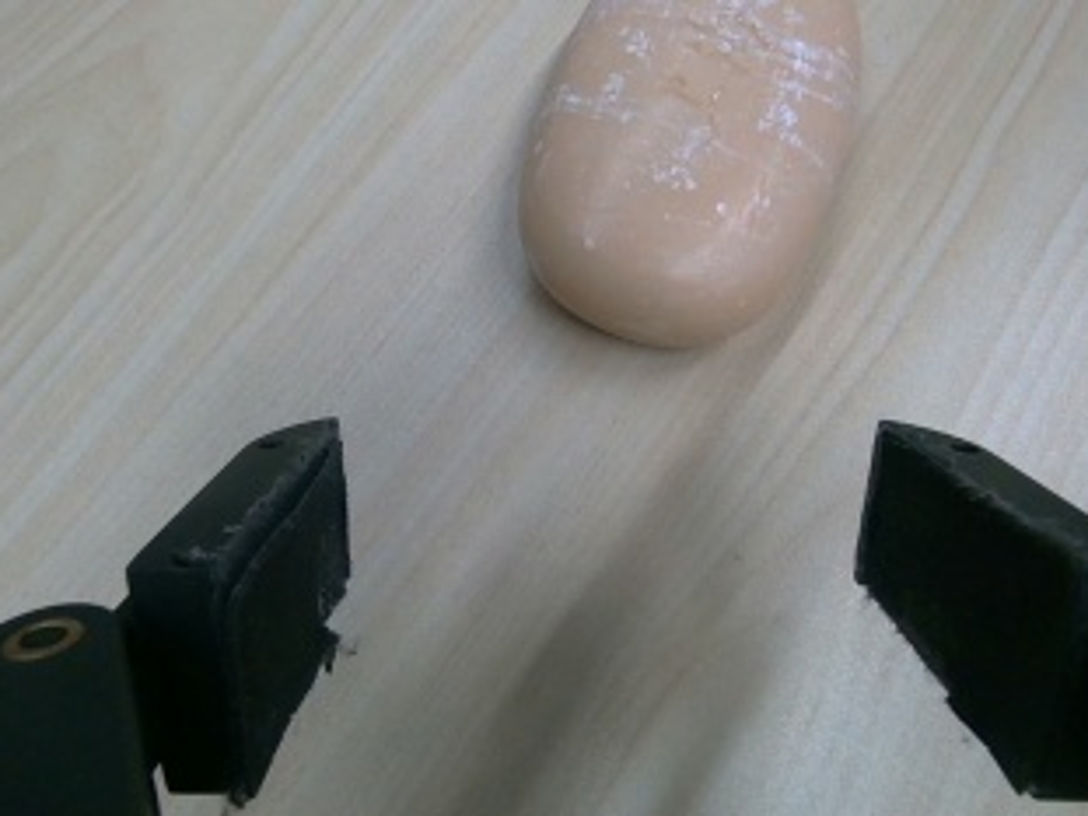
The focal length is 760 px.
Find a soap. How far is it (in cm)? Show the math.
Location: (690, 134)
Opposite edges: (523, 173), (837, 173)
Size in the image = 837 - 523 = 314 px
True size ≈ 5.8 cm
Distance from the camera = focal length * true size / size in the image = 760 * 5.8 / 314 = 14.0 cm
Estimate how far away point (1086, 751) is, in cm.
6.9
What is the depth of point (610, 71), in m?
0.14
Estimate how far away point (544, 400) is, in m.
0.15
